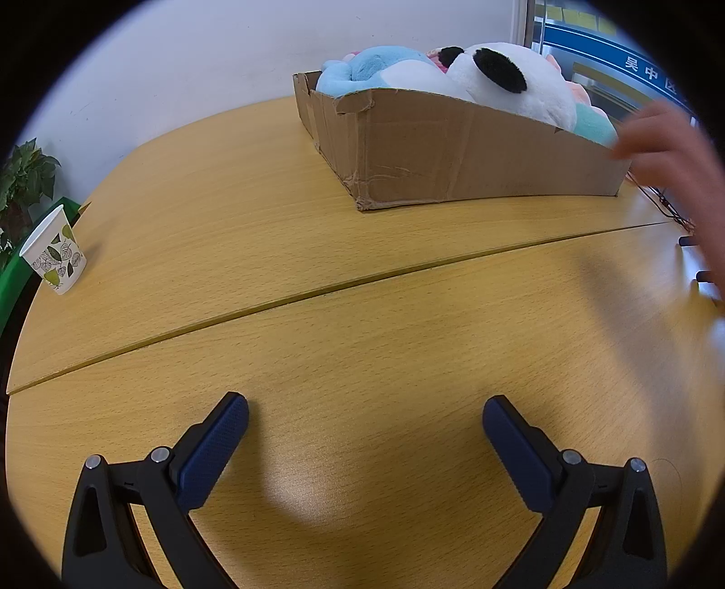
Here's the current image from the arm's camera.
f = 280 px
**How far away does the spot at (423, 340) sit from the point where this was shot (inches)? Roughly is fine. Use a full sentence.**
In this image, the depth of the spot at (423, 340) is roughly 6 inches.

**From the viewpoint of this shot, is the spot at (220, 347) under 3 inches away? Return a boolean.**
false

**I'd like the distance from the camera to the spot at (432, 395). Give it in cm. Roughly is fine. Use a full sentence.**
The z-distance from the camera to the spot at (432, 395) is 13 centimeters.

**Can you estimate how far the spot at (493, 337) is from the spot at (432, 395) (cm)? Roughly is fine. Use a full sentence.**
distance from the spot at (432, 395) to the spot at (493, 337) is roughly 5 centimeters

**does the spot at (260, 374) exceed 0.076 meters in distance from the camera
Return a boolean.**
true

